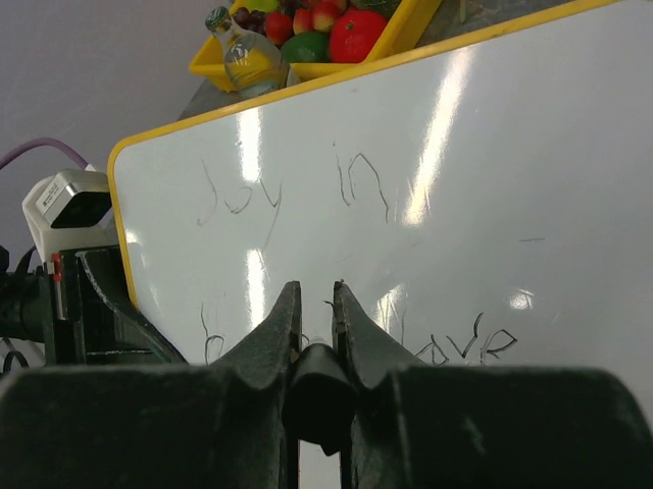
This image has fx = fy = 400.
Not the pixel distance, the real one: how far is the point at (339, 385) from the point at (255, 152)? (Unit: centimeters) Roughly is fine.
20 cm
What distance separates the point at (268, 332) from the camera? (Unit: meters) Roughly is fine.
0.10 m
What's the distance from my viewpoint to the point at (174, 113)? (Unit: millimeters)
772 mm
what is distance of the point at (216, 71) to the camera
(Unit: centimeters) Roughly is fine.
60 cm
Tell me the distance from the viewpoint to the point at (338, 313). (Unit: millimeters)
116 mm
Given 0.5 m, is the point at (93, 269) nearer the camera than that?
Yes
